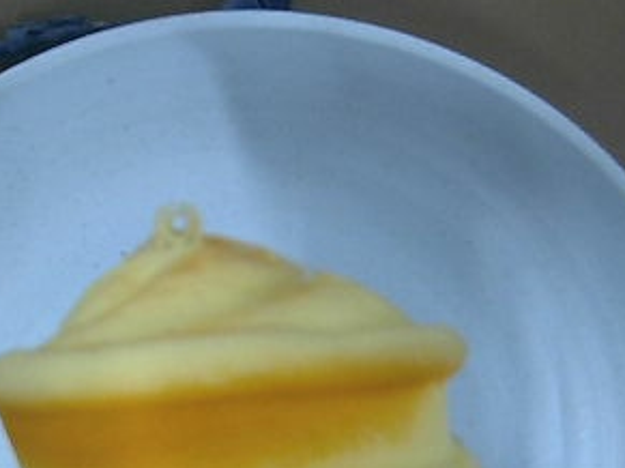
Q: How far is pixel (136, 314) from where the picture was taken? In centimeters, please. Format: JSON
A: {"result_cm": 10.7}
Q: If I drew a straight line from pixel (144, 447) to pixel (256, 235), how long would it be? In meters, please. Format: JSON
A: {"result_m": 0.124}
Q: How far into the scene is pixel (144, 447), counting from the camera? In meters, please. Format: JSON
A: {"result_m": 0.098}
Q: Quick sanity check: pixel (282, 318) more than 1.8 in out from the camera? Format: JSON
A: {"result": true}
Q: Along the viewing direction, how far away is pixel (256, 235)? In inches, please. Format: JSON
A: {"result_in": 8.7}
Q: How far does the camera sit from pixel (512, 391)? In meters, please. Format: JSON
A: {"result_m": 0.230}
